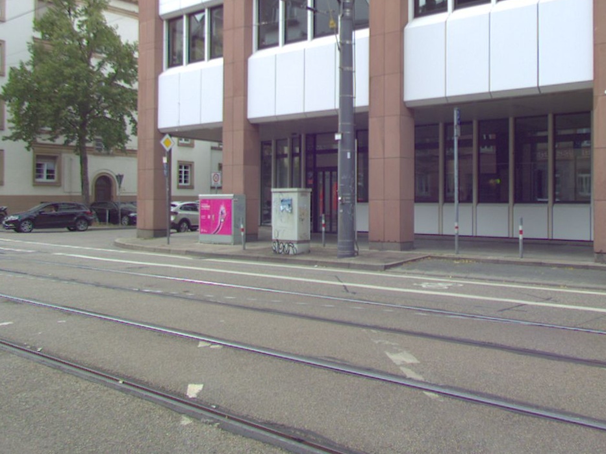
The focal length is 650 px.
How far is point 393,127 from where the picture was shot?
1665 centimetres

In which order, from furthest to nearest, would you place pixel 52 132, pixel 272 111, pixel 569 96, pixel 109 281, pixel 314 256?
pixel 52 132 > pixel 272 111 > pixel 314 256 > pixel 569 96 > pixel 109 281

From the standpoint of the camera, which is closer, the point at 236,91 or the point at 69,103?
the point at 236,91

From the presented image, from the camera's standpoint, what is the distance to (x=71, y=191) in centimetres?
4267

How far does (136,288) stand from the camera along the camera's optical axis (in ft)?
37.3

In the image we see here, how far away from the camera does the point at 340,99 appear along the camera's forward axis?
15641mm

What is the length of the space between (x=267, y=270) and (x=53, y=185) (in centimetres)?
3142

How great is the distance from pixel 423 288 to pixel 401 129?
6.57 metres

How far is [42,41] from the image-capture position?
37986 mm

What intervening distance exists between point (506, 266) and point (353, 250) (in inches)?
145

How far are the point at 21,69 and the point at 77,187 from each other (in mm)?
10335

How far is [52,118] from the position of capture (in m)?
34.4

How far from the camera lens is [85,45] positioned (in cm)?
4289

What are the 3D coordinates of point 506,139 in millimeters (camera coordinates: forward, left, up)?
(18902, -6124, 2547)

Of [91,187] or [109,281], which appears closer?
[109,281]

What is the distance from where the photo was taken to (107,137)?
35.4 metres

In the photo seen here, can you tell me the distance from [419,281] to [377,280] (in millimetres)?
832

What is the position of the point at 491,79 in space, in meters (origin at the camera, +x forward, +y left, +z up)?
(14.87, -4.47, 3.39)

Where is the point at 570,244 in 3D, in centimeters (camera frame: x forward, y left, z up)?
(1766, -747, -47)

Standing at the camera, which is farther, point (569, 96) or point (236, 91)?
point (236, 91)

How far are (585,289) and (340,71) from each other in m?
9.51

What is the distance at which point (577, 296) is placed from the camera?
33.7 ft

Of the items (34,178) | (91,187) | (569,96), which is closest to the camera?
(569,96)
